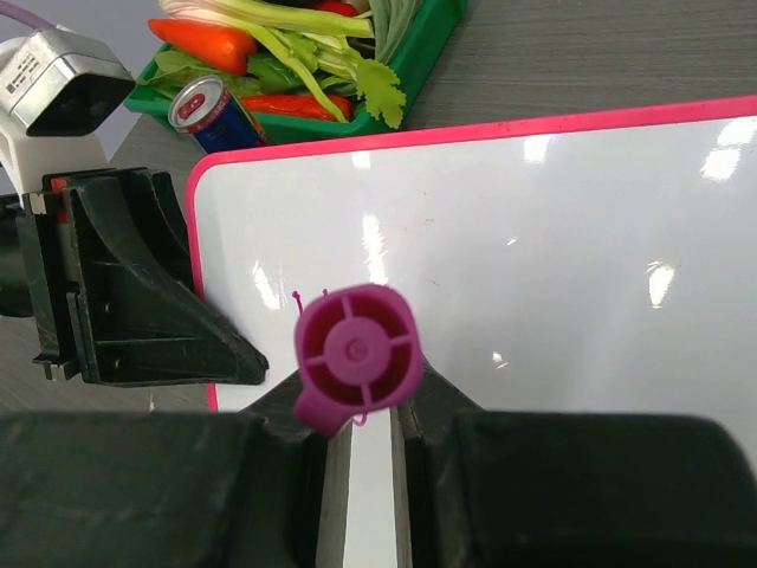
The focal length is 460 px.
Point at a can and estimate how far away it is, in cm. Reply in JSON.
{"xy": [206, 111], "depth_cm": 33.8}
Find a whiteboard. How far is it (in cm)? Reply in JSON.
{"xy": [569, 255], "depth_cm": 16.2}
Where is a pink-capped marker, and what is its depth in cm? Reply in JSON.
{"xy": [356, 336], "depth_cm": 6.1}
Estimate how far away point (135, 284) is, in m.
0.219
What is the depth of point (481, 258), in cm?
17.6
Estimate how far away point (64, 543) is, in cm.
2.9
